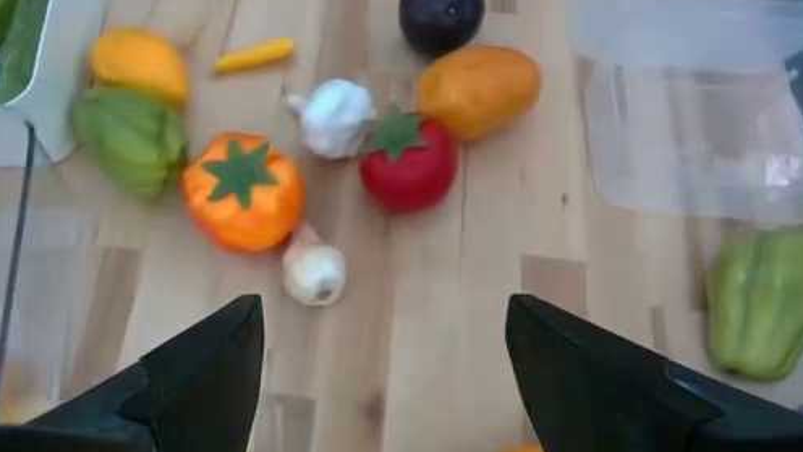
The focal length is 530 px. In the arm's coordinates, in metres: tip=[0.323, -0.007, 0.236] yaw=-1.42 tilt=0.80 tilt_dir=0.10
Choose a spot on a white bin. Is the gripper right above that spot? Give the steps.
White bin: pixel (65, 31)
Going straight down, the gripper lands at: (337, 429)
Offset right in the picture ≈ -0.195 m
Offset up in the picture ≈ 0.260 m
Picture right, in the arm's axes = (cos(yaw), sin(yaw)) = (cos(-1.42), sin(-1.42)) = (0.150, -0.989)
Picture up, in the arm's axes = (-sin(yaw), cos(yaw)) = (0.989, 0.150)
Move = offset right × picture right + offset up × picture up = -0.195 × (0.150, -0.989) + 0.260 × (0.989, 0.150) = (0.228, 0.232) m
New position = tip + move = (0.323, -0.007) + (0.228, 0.232) = (0.551, 0.225) m
Distance to move = √(0.228² + 0.232²) = 0.325 m
Lined up (within 0.02 m)? 0.325 ≥ 0.02, so no
